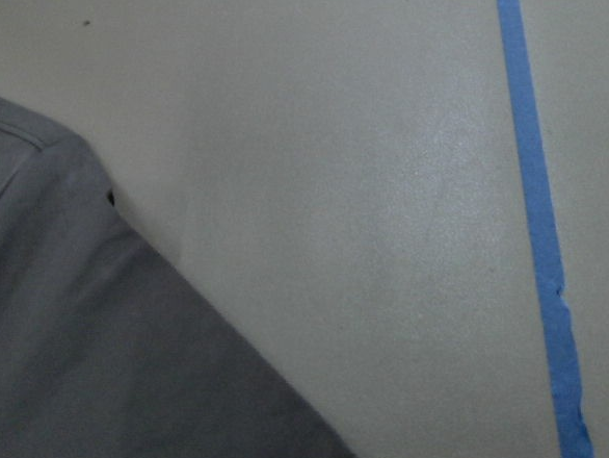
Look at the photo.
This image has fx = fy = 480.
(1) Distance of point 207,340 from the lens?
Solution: 18.2 centimetres
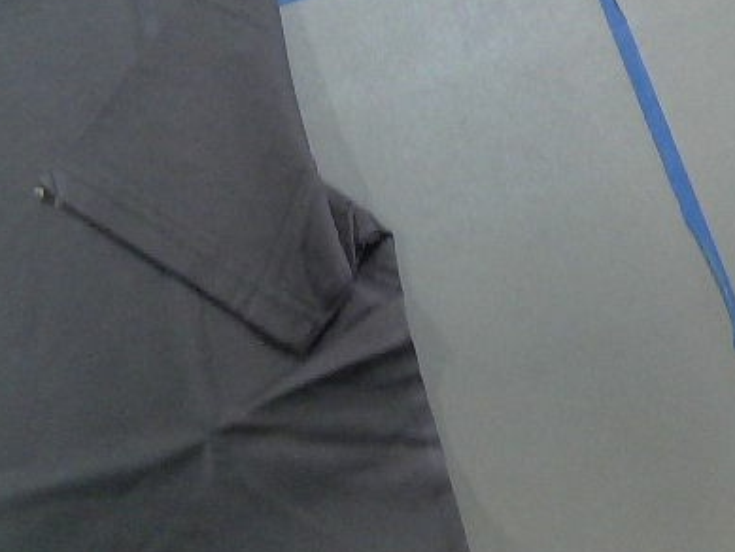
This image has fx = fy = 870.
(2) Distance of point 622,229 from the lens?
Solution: 43.6 centimetres
